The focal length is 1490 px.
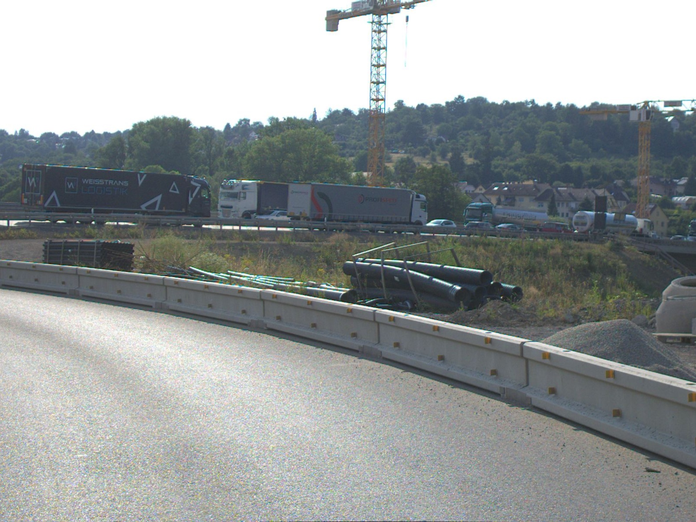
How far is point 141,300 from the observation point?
974 inches

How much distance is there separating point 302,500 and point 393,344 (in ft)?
25.5

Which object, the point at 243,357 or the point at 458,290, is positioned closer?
the point at 243,357

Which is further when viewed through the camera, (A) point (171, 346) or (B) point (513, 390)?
(A) point (171, 346)

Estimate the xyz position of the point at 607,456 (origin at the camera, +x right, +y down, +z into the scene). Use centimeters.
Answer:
(172, 128, 985)

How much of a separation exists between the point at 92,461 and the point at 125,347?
810cm

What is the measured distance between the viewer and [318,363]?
15824 mm

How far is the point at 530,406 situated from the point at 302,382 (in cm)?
270

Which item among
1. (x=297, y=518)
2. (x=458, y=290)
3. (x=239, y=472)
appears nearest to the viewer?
(x=297, y=518)

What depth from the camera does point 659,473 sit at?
30.1 feet

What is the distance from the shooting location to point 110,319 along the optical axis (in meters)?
21.8

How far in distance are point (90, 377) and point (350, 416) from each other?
392 cm

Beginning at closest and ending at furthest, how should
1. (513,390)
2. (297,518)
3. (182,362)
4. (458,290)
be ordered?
(297,518), (513,390), (182,362), (458,290)

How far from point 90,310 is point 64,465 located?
46.5 feet

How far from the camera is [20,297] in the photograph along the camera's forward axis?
2665 centimetres

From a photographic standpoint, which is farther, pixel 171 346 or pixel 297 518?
pixel 171 346

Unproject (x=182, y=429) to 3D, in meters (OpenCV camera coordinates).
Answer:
(-1.23, 1.25, 11.16)

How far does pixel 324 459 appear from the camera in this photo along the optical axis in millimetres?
9709

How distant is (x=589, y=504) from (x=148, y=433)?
159 inches

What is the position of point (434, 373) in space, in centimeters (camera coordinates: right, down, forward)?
(85, 109, 1452)

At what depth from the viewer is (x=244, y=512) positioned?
26.0 feet

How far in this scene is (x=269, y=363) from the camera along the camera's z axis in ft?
52.3

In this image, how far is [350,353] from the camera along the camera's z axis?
1686cm
